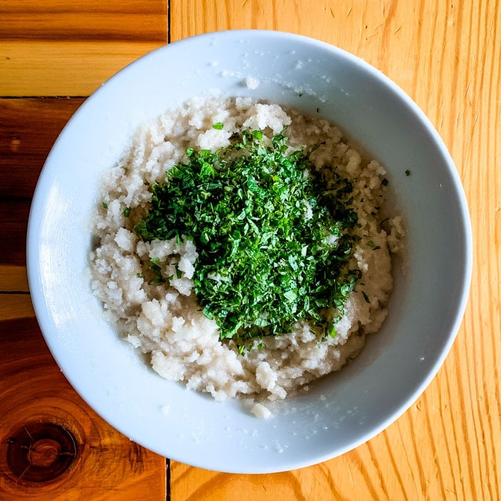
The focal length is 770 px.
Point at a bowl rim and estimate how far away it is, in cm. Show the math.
Location: (424, 123)
Edge pixels: (29, 239), (471, 242)
Size in the image = sqrt((471 - 29)^2 + (242 - 239)^2) = 442 px
Physical size: about 19.4 cm
Distance from the camera = focal length * physical size / size in the image = 770 * 19.4 / 442 = 33.8 cm
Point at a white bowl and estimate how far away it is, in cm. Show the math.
Location: (381, 353)
Edge pixels: (71, 381), (434, 131)
Size in the image = sqrt((434 - 71)^2 + (381 - 131)^2) = 441 px
Physical size: about 20.0 cm
Distance from the camera = focal length * physical size / size in the image = 770 * 20.0 / 441 = 34.9 cm
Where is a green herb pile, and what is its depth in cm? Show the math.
Location: (260, 235)
Edge pixels: (187, 150), (337, 319)
Size in the image = sqrt((337 - 187)^2 + (319 - 150)^2) = 226 px
Physical size: about 10.5 cm
Distance from the camera = focal length * physical size / size in the image = 770 * 10.5 / 226 = 35.8 cm
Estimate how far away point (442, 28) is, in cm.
40.4
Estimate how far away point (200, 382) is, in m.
0.365
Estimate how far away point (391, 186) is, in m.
0.370
